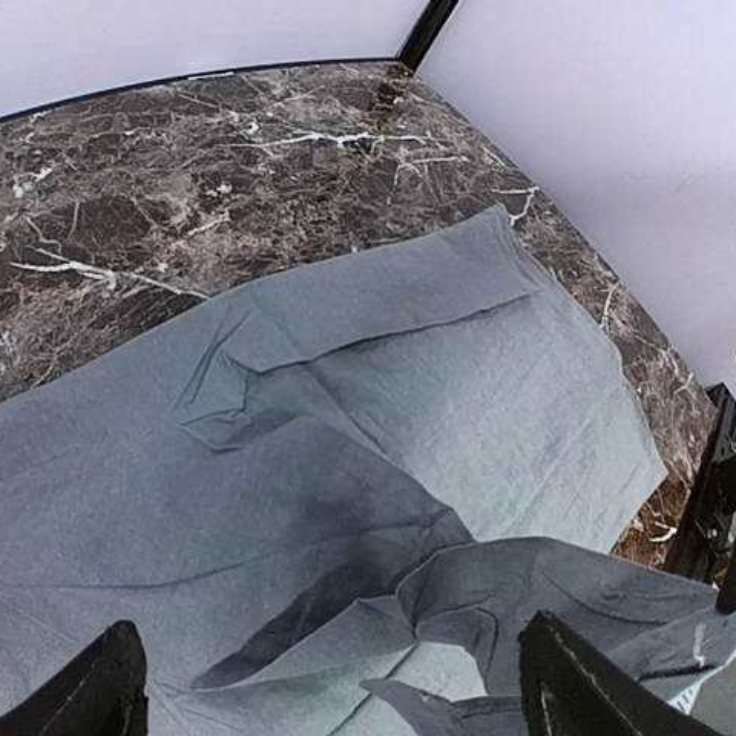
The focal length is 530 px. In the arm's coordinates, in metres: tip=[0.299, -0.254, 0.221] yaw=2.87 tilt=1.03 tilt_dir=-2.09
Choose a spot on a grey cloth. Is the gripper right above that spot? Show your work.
Grey cloth: at (382, 382)
Going straight down, the gripper lands at: (192, 656)
Error right in the picture ≈ 0.122 m
Error up in the picture ≈ 0.196 m
Picture right, in the arm's axes = (cos(yaw), sin(yaw)) = (cos(2.87), sin(2.87)) = (-0.963, 0.268)
Picture up, in the arm's axes = (-sin(yaw), cos(yaw)) = (-0.268, -0.963)
Move = error right × picture right + error up × picture up = 0.122 × (-0.963, 0.268) + 0.196 × (-0.268, -0.963) = (-0.170, -0.156) m
Goal = tip + move = (0.299, -0.254) + (-0.170, -0.156) = (0.129, -0.410) m
Distance to move = √((-0.170)² + (-0.156)²) = 0.231 m
Lined up (within 0.02 m)? 0.231 ≥ 0.02, so no
